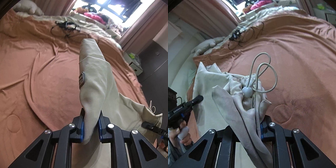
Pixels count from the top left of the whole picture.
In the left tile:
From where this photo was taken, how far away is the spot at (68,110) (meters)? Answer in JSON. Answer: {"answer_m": 0.253}
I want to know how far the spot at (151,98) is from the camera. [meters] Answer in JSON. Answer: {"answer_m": 1.086}
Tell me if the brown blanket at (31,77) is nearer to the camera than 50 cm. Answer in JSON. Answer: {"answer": true}
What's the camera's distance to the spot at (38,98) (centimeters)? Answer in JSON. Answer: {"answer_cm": 23.1}
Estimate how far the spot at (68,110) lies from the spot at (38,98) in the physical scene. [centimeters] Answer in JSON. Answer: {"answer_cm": 11.0}
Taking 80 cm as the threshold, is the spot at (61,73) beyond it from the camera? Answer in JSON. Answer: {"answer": false}
